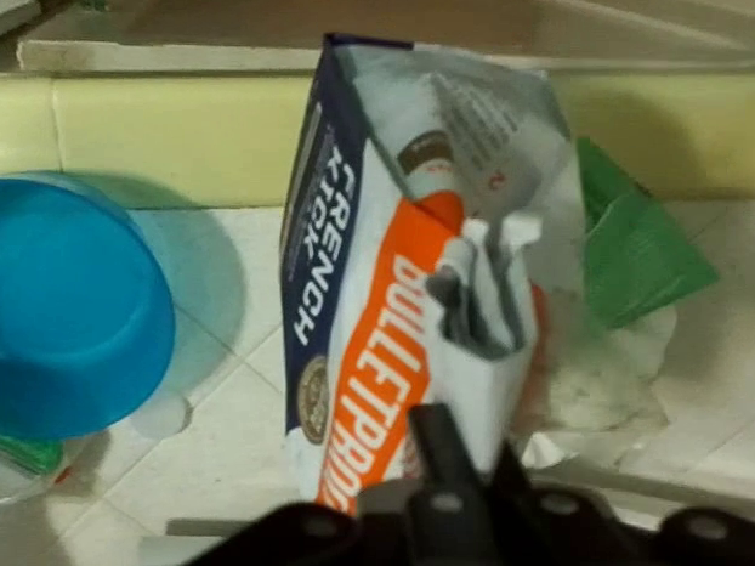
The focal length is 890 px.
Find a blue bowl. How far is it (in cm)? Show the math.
Pixel: (28, 318)
Opposite edges: (4, 178), (46, 438)
Apparent size = sqrt((46 - 4)^2 + (438 - 178)^2) = 263 px
True size: about 11.4 cm
Distance from the camera = focal length * true size / apparent size = 890 * 11.4 / 263 = 38.6 cm
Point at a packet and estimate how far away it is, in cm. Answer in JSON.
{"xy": [432, 236], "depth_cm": 15.9}
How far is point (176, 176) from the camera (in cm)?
38.5
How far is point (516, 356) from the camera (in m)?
0.145
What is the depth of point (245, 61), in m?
0.392
